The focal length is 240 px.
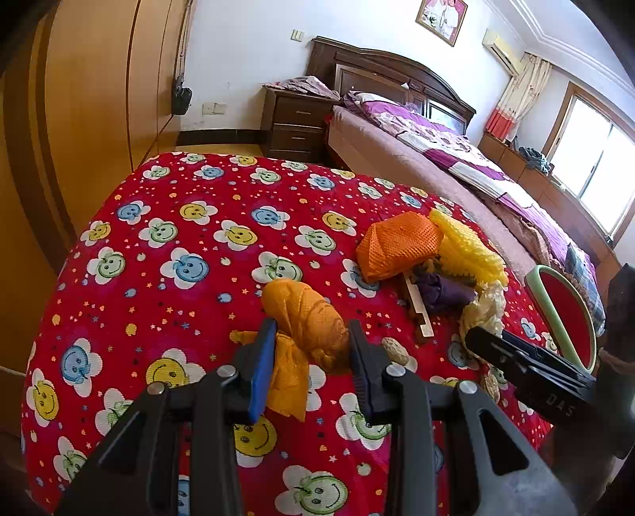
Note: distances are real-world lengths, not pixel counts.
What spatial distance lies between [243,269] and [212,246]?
36 mm

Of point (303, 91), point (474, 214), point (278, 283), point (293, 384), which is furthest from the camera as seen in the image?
point (303, 91)

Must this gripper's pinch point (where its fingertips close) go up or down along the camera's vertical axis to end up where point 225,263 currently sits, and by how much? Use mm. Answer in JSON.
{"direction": "up", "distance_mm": 34}

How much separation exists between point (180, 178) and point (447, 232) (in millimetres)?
303

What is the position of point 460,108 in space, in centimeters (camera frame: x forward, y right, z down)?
(201.2, 167.4, -175.8)

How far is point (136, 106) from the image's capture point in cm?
48.0

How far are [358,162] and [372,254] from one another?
1233 mm

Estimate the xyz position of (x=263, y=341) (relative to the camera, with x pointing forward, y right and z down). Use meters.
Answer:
(0.095, -0.021, 0.033)

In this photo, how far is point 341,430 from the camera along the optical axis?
11.7 cm

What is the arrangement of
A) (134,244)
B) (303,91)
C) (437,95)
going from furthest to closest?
(437,95), (303,91), (134,244)

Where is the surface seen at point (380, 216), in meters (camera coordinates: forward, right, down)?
(0.294, 0.083, -0.058)

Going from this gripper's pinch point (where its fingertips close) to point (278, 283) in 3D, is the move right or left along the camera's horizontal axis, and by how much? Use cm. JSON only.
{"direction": "left", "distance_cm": 1.9}

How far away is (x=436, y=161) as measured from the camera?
40.52 inches

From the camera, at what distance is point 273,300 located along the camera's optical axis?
120mm

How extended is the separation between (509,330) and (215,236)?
325 millimetres

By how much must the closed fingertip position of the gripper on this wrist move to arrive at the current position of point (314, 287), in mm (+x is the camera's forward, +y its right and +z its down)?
(59, 0, -15)

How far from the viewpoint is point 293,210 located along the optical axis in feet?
0.84

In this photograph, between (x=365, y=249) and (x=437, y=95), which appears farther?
(x=437, y=95)

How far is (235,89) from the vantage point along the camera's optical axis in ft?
4.53

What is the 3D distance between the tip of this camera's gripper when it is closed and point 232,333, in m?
0.06

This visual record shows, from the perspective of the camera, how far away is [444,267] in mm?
215

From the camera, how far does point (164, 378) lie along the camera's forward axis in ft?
0.37

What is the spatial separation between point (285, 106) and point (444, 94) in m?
1.81

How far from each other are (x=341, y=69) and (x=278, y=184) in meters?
1.79

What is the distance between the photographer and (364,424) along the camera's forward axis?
12.2 cm

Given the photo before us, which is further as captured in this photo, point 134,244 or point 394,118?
point 394,118
